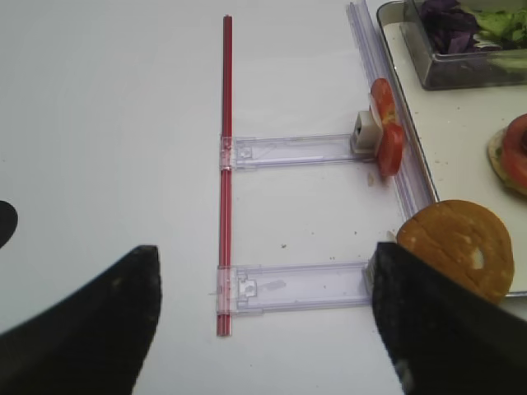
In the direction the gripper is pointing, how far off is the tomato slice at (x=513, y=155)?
It's 23.6 centimetres.
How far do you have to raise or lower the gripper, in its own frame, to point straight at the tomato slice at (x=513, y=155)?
You'd move 4.2 centimetres down.
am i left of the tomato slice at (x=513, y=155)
Yes.
